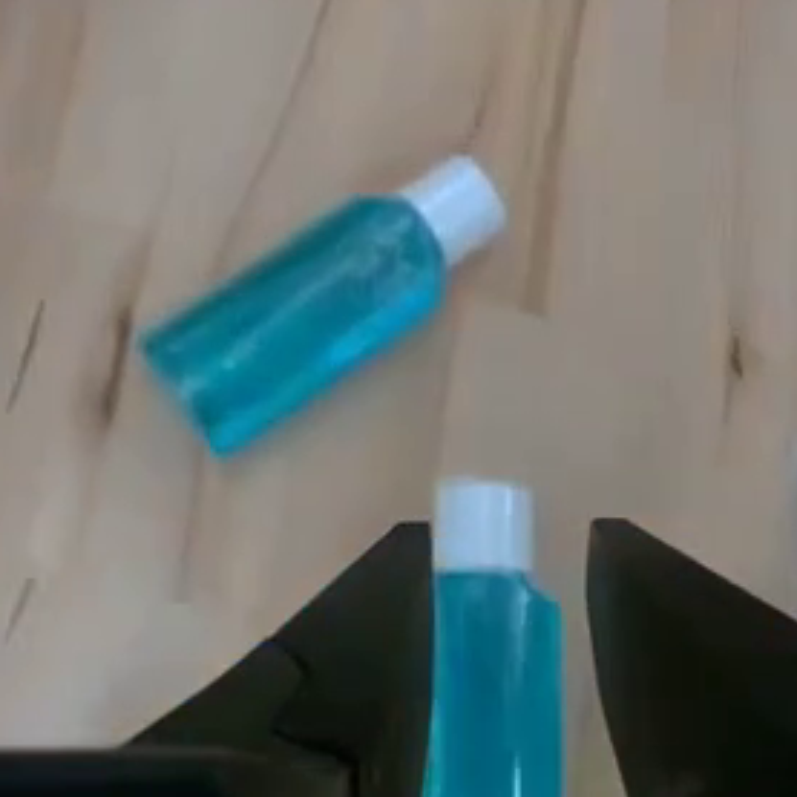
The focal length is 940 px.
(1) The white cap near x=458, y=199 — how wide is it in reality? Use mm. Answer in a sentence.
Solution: The true width of the white cap near x=458, y=199 is 19 millimetres.
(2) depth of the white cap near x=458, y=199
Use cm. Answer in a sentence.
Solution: Measured from the camera, the white cap near x=458, y=199 is 22.3 centimetres away.
